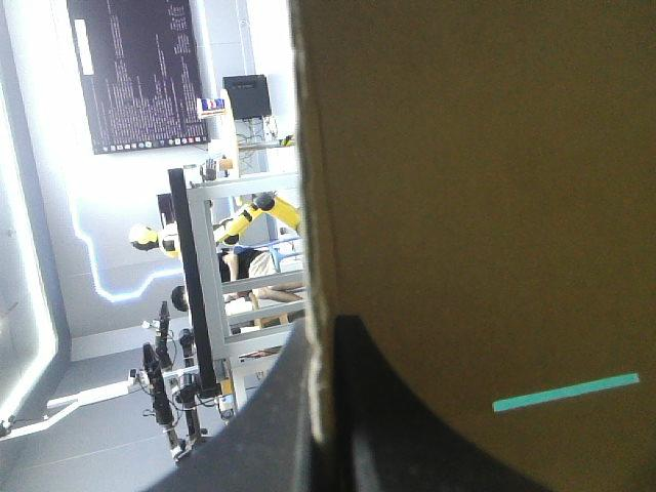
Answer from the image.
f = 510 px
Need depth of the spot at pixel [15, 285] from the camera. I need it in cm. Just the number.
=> 398.7
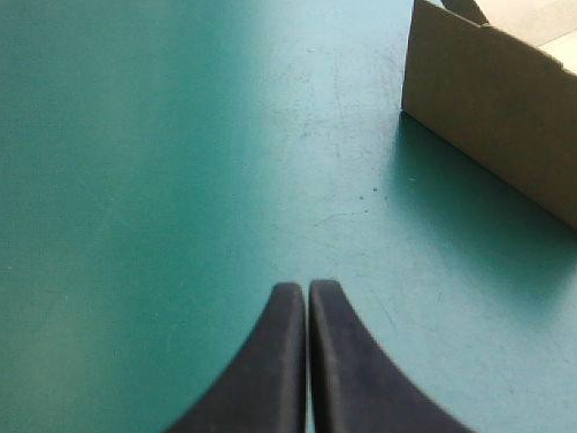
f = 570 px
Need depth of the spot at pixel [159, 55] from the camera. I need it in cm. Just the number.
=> 52.2
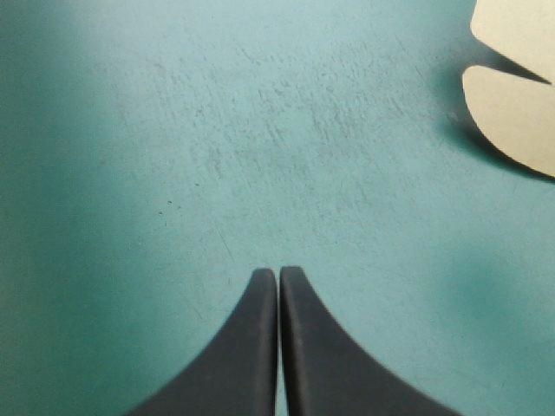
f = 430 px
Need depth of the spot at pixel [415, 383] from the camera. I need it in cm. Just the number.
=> 31.8
